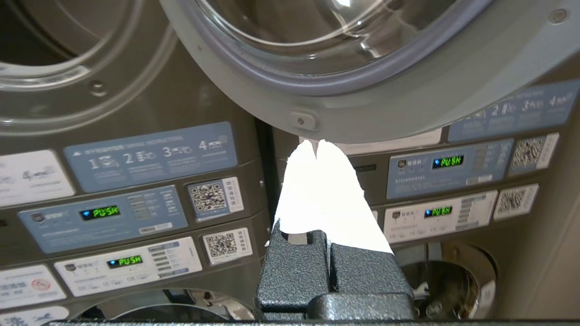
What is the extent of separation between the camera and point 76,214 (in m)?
0.557

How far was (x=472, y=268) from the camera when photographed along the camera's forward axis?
82.1 cm

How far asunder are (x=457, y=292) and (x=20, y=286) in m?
1.111

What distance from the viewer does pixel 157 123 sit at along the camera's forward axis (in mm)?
514

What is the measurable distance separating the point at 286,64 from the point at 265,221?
0.424 m

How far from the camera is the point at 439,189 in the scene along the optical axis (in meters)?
0.652

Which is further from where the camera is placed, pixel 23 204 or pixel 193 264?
pixel 193 264

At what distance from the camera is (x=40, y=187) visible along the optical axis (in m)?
0.520

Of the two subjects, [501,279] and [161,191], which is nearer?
[161,191]

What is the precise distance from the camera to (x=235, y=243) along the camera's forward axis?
682 millimetres

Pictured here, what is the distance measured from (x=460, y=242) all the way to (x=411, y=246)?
14.0 cm

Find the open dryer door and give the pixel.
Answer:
[362, 104]

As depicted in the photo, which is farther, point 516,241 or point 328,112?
point 516,241

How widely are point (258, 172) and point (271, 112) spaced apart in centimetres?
23.8

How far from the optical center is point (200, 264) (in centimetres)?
68.2

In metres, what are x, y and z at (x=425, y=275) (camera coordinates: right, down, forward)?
(0.376, 0.308, 0.811)

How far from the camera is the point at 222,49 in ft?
1.246

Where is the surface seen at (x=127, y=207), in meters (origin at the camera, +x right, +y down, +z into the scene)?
(-0.320, 0.082, 0.570)
